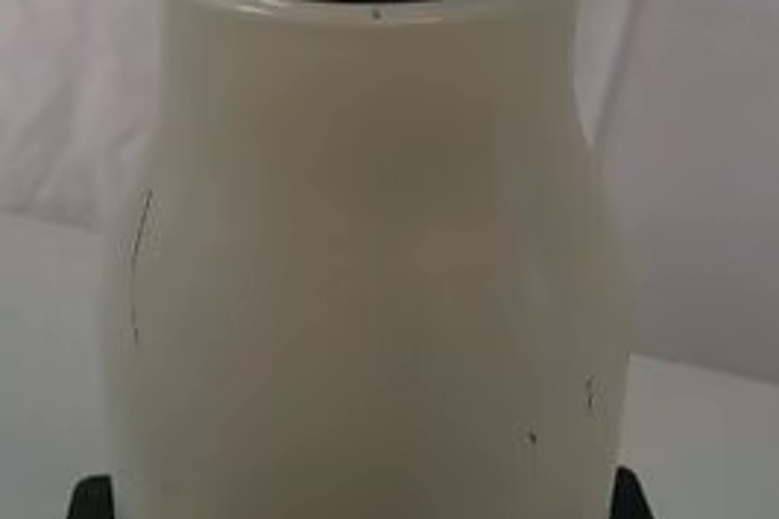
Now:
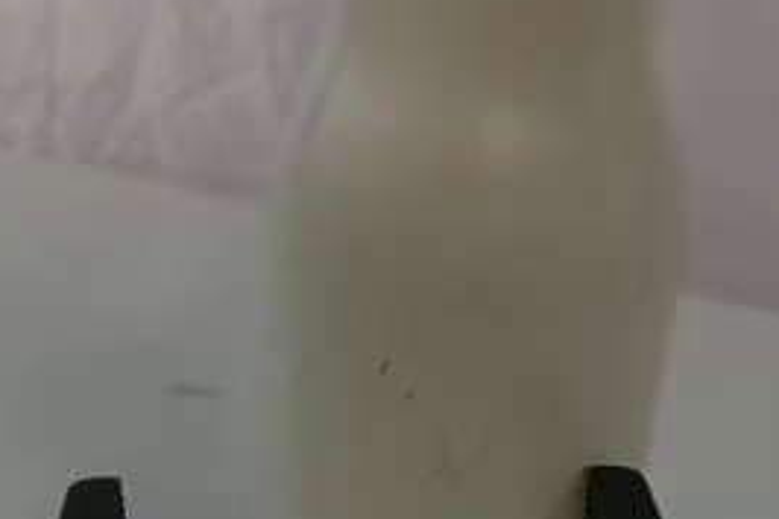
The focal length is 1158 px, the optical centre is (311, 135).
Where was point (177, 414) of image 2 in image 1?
hidden
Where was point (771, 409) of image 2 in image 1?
[748, 493]
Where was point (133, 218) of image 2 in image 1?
[64, 274]
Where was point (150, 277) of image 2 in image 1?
[77, 343]
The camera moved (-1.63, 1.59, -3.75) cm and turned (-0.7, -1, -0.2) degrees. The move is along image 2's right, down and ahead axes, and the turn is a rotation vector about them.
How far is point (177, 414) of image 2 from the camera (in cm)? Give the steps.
Same point in image 1: hidden, so can't triangulate
Depth by eye ≈ 40.4 cm
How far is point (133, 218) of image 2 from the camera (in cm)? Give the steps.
Same point in image 1: (64, 274)
Lens distortion: small
Without the rotation = (64, 274) rotated by (0.7, 1, 0.2) degrees = (85, 258)
Parallax in x = 85 − 133 = -48 px
Pixels from centre = 85 − 311 = -226 px
Depth = (focal length × move right − pixels from centre × move ahead) ÷ parallax = (1158 × (-1.63) − (-226) × (-3.75)) ÷ (-48) = (-1887.54 − 847.5) ÷ (-48) = -2735.04 ÷ (-48) = 57.0 cm
